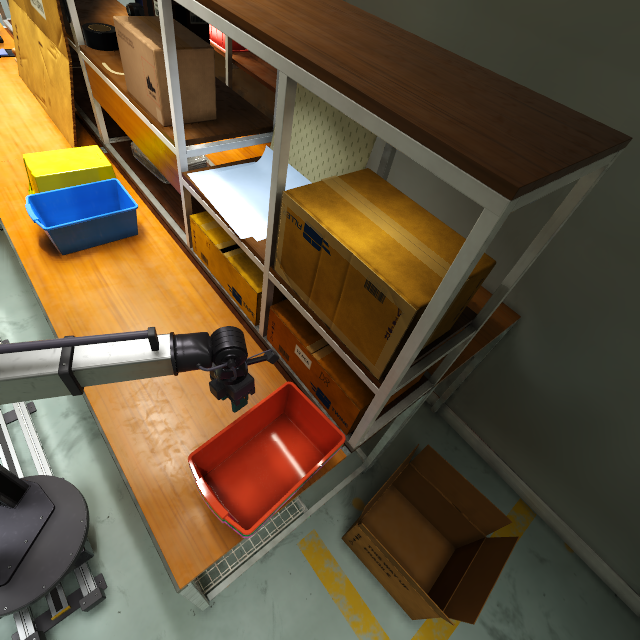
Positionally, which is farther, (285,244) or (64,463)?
(64,463)

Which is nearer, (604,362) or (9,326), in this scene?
(604,362)

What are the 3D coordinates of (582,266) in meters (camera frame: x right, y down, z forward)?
(0.923, -0.188, 1.318)

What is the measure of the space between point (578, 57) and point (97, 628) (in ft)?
8.157

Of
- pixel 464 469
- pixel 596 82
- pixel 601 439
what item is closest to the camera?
pixel 596 82

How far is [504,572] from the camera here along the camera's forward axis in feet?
5.660

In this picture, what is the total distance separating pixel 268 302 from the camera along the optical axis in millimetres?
1119

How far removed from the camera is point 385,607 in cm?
156.3

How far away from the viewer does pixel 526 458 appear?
185.2cm

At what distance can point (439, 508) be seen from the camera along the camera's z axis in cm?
168.7

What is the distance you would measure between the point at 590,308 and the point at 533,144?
107.7cm

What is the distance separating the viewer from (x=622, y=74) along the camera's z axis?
1.047 metres

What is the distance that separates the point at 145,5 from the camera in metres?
1.350

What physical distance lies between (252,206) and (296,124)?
0.290m

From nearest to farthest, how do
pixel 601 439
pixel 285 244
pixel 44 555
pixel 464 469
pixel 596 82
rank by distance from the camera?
1. pixel 285 244
2. pixel 596 82
3. pixel 44 555
4. pixel 601 439
5. pixel 464 469

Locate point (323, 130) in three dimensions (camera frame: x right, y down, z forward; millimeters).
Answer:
(10, -552, 1092)

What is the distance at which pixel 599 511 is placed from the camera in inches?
65.20

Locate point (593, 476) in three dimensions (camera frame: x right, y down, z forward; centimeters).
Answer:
(117.5, 67.2, 161.0)

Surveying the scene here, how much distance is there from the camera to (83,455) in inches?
68.31

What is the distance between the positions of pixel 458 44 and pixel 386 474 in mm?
1876

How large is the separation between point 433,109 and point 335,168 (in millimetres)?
573

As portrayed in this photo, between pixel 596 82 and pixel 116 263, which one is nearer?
pixel 596 82

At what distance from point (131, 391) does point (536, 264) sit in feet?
4.846
